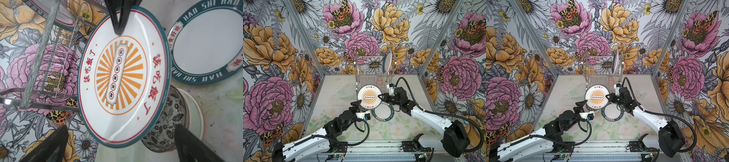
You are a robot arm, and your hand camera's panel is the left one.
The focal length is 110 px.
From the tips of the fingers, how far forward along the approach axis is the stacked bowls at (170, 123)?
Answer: 9.5 cm
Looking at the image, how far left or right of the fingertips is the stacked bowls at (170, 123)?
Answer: 10.5 cm right
